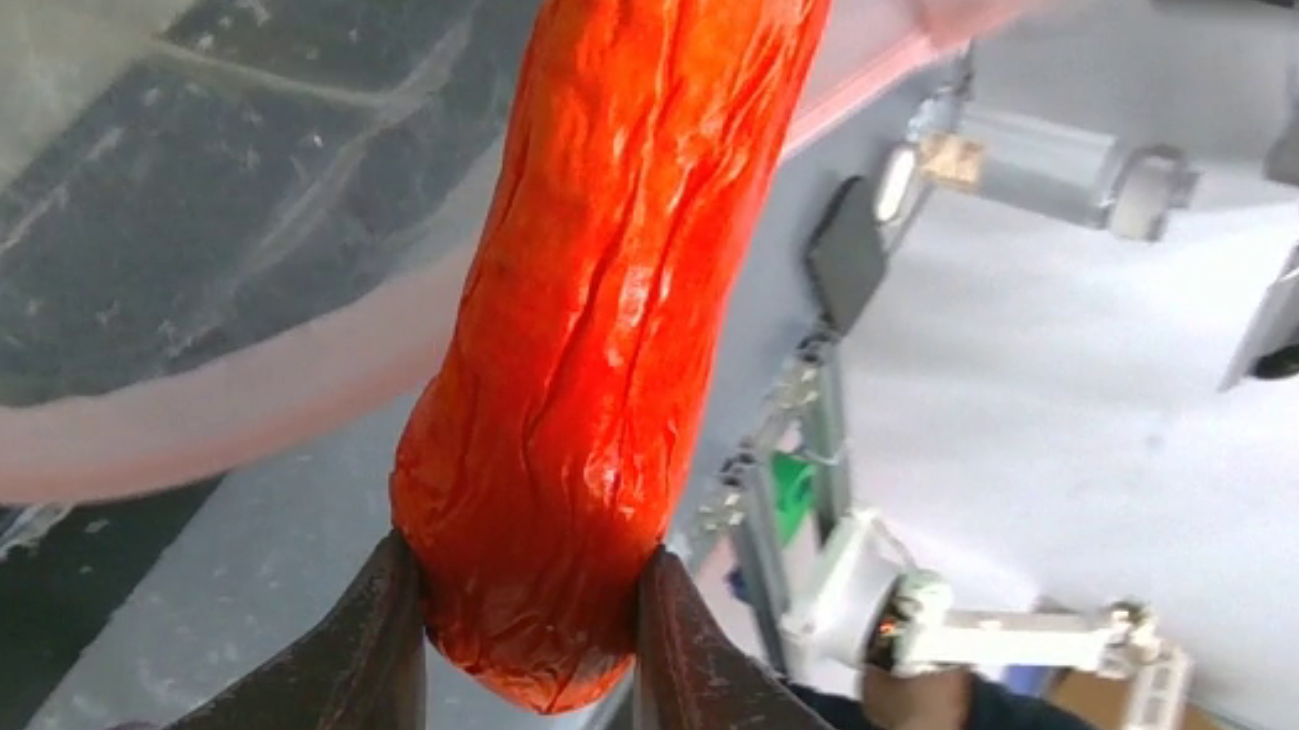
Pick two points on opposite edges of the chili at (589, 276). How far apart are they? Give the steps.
Actual size ~ 2.7 cm
Opposite edges: (479, 242), (722, 317)
Size in pixels = sqrt((722 - 479)**2 + (317 - 242)**2) = 254 px
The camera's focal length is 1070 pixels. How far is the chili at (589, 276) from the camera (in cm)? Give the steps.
Depth = focal length * actual size / size in pixels = 1070 * 2.7 / 254 = 11.4 cm
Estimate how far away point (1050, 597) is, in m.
2.04
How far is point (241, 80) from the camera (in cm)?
32.5
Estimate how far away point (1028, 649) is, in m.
1.05
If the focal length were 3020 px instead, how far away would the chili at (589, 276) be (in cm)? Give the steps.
Depth = focal length * actual size / size in pixels = 3020 * 2.7 / 254 = 32.1 cm
